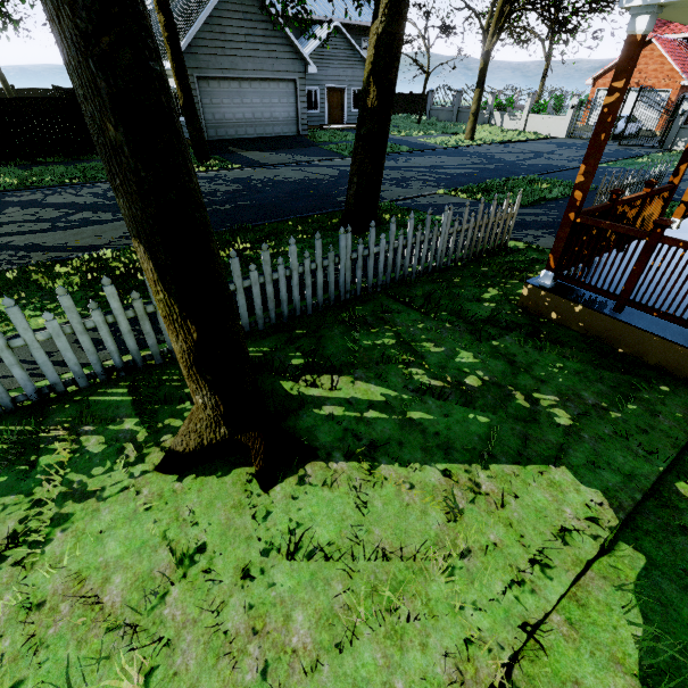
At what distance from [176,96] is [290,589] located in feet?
70.8

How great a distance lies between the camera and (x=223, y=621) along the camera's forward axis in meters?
2.10

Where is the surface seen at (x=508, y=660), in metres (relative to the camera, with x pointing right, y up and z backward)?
(0.90, -1.71, -1.95)

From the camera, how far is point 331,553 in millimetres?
2413

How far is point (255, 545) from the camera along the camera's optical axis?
2.46m

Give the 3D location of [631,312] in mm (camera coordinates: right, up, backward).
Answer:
(3459, 380, -4334)

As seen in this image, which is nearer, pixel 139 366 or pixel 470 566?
pixel 470 566

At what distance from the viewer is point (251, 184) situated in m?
12.2

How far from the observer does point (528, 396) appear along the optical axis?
3668 millimetres

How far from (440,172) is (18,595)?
16.0 meters

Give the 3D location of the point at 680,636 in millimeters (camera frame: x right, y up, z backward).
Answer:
(1947, -1690, -2067)

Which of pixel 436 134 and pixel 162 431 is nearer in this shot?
pixel 162 431

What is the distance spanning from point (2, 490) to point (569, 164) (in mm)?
20993

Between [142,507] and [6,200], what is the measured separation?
1215 centimetres

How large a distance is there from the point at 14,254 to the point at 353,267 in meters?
6.62

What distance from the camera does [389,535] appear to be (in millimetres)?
2511

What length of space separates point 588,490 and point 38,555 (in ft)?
12.9

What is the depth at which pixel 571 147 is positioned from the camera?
21.2 m

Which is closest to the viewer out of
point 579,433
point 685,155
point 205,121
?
point 579,433

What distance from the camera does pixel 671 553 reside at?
2.44 metres

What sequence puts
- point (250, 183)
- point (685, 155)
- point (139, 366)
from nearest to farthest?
1. point (139, 366)
2. point (685, 155)
3. point (250, 183)

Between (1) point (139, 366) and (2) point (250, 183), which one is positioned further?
(2) point (250, 183)

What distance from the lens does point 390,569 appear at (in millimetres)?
2330
